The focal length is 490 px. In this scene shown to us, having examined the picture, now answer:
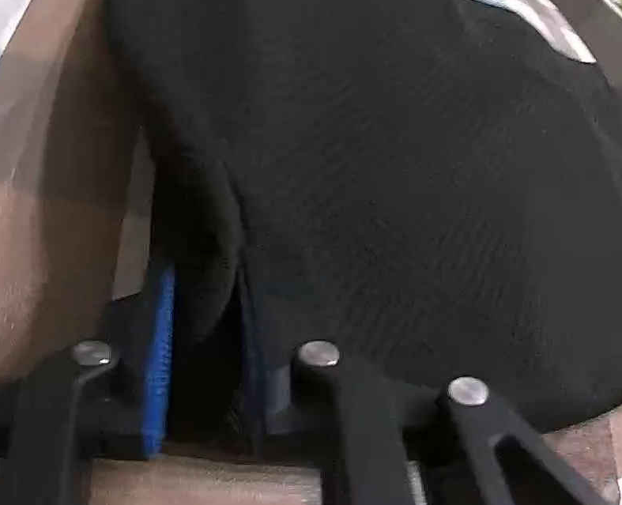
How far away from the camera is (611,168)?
35.8cm

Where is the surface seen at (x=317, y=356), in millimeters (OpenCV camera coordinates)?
(2, 19, 89)

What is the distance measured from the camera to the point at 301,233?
0.611ft

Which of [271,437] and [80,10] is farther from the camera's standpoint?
[80,10]

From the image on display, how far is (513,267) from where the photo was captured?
23.8cm

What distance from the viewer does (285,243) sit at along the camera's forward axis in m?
0.180

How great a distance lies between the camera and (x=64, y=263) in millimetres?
153

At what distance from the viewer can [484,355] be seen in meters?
0.205

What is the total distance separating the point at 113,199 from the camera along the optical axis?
0.173 m

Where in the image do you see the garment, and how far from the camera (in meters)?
(416,144), 0.246 meters

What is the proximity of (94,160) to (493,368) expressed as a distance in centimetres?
19.1

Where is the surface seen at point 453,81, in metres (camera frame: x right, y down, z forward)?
(0.097, -0.106, 0.299)

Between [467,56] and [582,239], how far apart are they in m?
0.158

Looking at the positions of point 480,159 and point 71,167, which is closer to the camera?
point 71,167

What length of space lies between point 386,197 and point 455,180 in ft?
0.173

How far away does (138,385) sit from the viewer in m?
0.078

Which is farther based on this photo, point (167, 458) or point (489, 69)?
point (489, 69)

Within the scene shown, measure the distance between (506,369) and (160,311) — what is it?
6.61 inches
